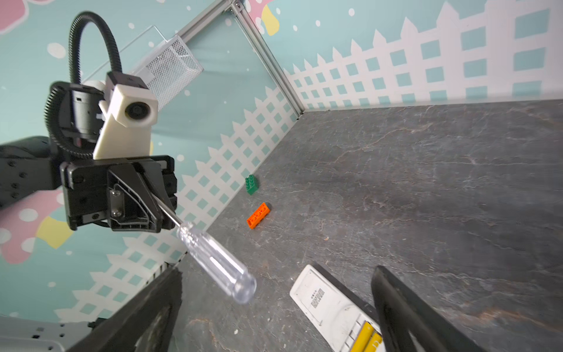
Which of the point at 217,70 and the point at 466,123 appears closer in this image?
the point at 466,123

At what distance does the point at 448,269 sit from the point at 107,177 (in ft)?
1.26

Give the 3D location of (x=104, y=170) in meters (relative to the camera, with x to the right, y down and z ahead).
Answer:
(-0.168, 0.003, 0.192)

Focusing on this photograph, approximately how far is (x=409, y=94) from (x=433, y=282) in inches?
15.39

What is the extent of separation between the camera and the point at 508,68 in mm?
319

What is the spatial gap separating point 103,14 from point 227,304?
711 mm

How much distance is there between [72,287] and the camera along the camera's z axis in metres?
0.56

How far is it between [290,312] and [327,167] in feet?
0.95

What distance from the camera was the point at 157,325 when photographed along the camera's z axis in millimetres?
81

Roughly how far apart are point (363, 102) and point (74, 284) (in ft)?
3.17

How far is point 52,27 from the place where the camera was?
1.508 feet

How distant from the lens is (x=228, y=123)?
70.2 centimetres

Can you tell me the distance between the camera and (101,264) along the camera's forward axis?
0.59 meters

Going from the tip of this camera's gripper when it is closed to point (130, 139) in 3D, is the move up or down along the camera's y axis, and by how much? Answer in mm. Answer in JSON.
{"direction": "up", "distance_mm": 79}

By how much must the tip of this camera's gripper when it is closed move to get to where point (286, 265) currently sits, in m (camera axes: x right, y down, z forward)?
(0.019, 0.121, 0.278)

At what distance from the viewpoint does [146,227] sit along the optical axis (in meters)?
0.18

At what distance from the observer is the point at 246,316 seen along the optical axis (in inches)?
14.01

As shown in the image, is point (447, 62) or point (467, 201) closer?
point (467, 201)

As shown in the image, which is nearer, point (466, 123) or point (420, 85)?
point (466, 123)

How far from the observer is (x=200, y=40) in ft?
2.02

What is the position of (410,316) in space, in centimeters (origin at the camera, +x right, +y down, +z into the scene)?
(4.7, 4.9, 6.9)

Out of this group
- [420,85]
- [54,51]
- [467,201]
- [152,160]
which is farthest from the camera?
[54,51]

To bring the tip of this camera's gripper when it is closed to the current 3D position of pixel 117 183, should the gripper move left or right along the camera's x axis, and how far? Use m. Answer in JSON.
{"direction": "left", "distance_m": 0.153}

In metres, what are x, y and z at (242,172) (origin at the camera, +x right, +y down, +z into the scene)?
(-0.132, 0.017, 0.759)

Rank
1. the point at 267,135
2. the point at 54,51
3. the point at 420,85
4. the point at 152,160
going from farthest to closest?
the point at 267,135 → the point at 54,51 → the point at 420,85 → the point at 152,160

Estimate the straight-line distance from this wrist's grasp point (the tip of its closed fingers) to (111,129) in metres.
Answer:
0.21

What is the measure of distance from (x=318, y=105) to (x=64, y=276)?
917 mm
